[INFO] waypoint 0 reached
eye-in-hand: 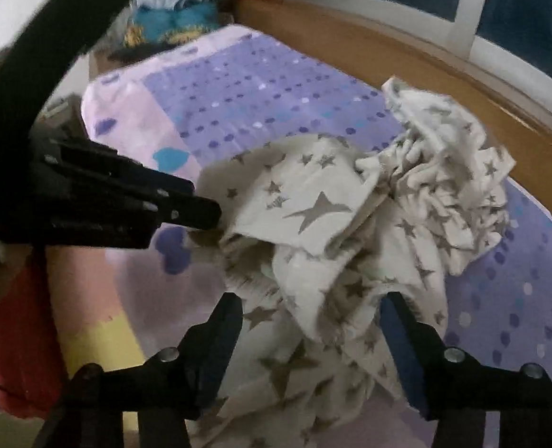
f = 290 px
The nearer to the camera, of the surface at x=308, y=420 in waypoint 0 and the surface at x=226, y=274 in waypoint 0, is the surface at x=308, y=420 in waypoint 0.
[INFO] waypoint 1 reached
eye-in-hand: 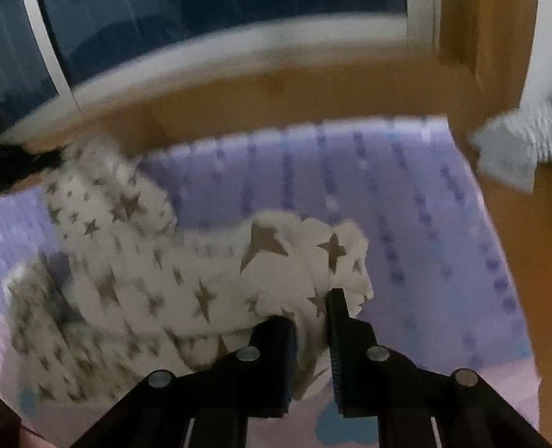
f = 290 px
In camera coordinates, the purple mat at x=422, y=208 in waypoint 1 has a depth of twenty-four centimetres.
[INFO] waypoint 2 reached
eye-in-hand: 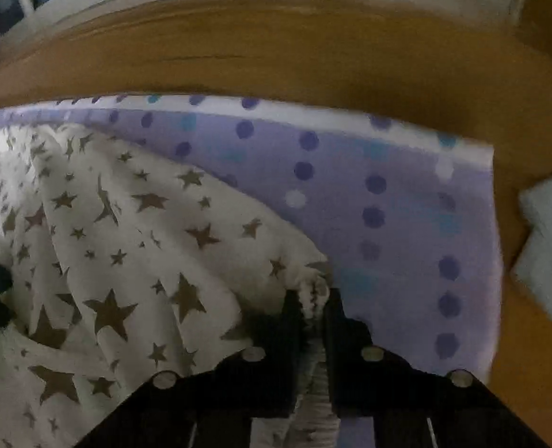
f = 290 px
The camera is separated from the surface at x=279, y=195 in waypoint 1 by twenty-eight centimetres.
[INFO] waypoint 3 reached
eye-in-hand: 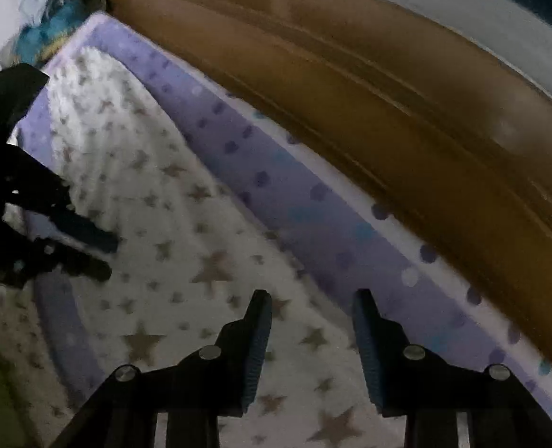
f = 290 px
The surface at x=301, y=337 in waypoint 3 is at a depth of seventeen centimetres.
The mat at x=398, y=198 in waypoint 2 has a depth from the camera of fourteen centimetres.
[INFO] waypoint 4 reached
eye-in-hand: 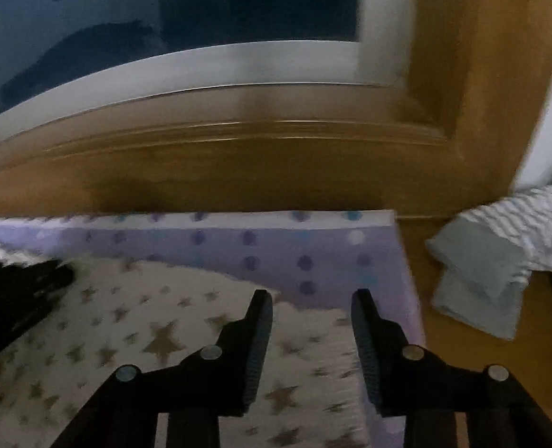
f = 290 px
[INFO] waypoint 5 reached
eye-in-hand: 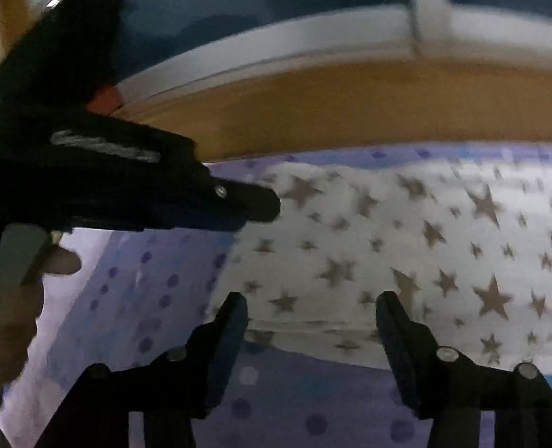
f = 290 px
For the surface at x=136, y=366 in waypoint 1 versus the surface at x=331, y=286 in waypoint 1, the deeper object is the surface at x=136, y=366 in waypoint 1.
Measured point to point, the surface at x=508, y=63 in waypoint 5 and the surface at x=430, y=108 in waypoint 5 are nine centimetres apart.
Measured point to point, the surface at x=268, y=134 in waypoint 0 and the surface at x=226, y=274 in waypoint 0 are nineteen centimetres apart.
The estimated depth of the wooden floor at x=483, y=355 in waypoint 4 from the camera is sixteen centimetres.
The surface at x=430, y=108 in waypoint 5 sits twenty centimetres from the camera.
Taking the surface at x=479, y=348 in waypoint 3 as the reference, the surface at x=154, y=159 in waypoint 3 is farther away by nine centimetres.
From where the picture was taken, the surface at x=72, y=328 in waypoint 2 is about twelve centimetres away.
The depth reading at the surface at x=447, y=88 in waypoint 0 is thirty-one centimetres.
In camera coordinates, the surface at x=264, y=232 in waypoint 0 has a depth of sixteen centimetres.
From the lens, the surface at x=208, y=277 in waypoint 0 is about twenty centimetres away.
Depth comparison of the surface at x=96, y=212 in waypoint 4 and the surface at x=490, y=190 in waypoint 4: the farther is the surface at x=96, y=212 in waypoint 4.
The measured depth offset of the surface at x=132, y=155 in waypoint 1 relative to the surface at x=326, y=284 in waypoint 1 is thirty centimetres.
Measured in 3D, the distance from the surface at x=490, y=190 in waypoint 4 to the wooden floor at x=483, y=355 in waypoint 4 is sixteen centimetres.
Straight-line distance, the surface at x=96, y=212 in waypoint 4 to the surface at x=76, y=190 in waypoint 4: four centimetres.
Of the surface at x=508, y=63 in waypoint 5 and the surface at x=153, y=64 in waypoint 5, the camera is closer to the surface at x=508, y=63 in waypoint 5.
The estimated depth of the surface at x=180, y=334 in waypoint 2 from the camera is twelve centimetres.
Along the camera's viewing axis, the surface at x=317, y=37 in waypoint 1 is thirty-eight centimetres out.
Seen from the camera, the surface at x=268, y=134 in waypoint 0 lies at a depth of thirty-two centimetres.
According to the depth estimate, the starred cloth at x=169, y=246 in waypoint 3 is twenty-one centimetres from the camera.
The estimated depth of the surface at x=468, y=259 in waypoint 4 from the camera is twenty centimetres.
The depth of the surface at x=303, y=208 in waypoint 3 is twenty centimetres.
